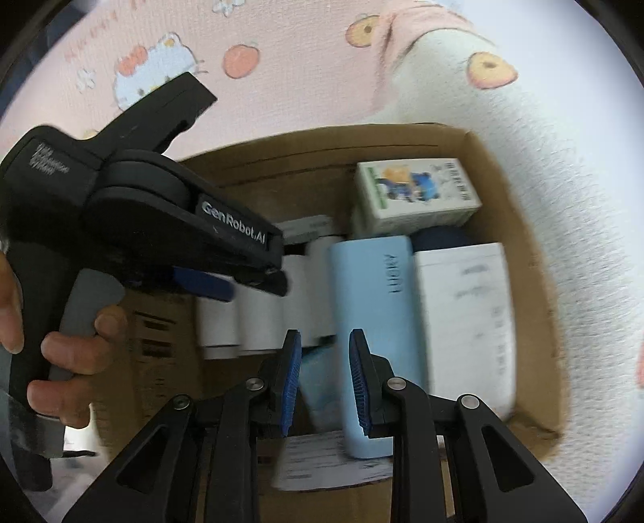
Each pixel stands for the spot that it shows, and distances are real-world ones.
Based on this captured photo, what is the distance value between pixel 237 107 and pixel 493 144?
42.2 centimetres

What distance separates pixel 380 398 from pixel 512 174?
1.051 feet

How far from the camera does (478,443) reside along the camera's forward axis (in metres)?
0.054

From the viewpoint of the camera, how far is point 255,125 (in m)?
0.363

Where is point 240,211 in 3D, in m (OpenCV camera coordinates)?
(-0.033, -0.024, 0.097)

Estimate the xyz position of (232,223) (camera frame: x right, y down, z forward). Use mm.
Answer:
(-35, -19, 93)

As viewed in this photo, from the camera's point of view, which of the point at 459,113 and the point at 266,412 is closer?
the point at 266,412

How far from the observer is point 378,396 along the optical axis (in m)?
0.081

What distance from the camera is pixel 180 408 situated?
0.061 meters

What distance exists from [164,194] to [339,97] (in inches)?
14.41

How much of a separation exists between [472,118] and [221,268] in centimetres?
41.5

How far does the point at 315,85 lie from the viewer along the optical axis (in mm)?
314

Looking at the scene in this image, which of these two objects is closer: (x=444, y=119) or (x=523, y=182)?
(x=523, y=182)

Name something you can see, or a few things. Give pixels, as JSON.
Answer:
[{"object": "light blue box", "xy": [378, 314]}, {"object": "white box", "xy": [463, 314]}]

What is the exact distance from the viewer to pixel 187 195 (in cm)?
7.6

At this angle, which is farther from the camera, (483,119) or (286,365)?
(483,119)

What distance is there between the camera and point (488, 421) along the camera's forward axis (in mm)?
62

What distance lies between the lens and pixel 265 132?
37.0 centimetres
